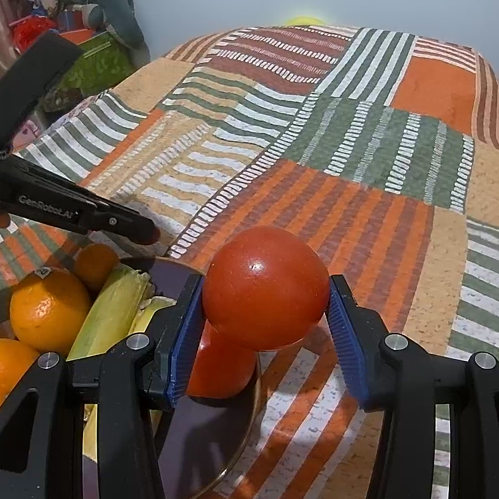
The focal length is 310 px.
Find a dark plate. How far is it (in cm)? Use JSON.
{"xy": [207, 437], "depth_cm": 12.8}
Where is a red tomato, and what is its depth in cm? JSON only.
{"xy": [266, 286], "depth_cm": 9.8}
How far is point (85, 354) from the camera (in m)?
0.145
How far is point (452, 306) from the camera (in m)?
0.180
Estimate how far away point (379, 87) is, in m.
0.379
